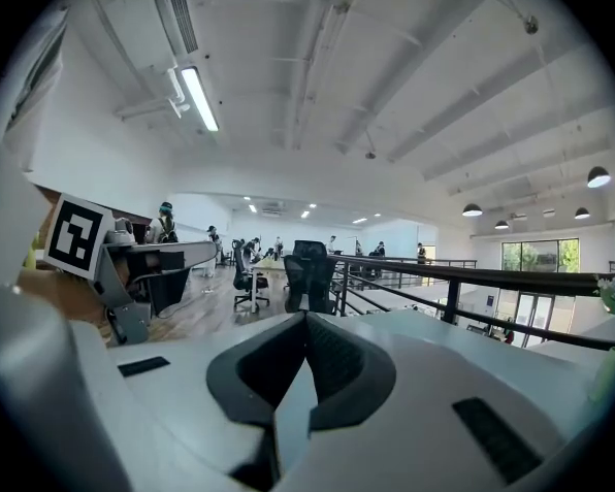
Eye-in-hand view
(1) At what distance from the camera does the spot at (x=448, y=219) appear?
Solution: Approximately 3.905 meters.
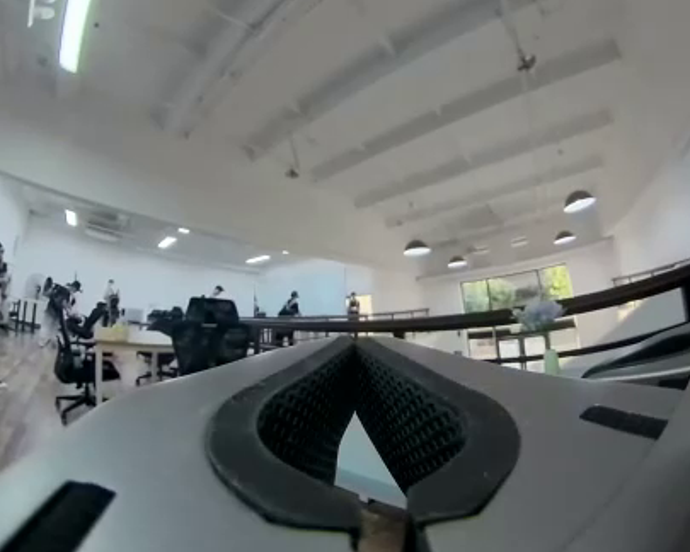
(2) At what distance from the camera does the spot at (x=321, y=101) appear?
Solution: Approximately 2.691 meters.
